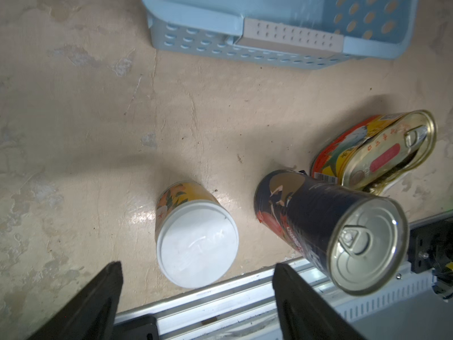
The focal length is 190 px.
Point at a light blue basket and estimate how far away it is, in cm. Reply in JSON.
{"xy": [218, 29], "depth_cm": 11.8}
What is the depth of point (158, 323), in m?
0.229
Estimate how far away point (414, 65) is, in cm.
26.4
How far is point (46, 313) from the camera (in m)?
0.196
